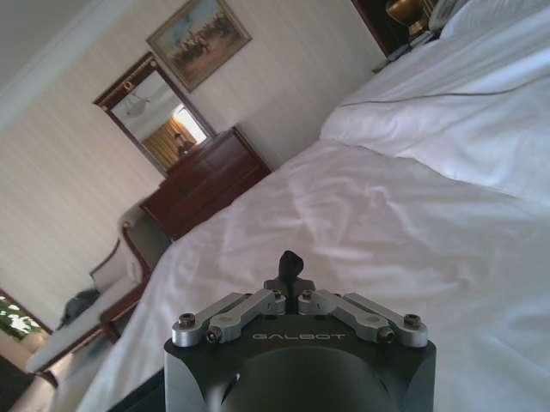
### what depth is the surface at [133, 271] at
~311.8 cm.

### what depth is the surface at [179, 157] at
~345.0 cm.

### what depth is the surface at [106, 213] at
~360.6 cm.

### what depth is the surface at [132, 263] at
~306.6 cm.

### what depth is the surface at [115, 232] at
~365.6 cm.

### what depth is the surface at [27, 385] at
~408.7 cm.

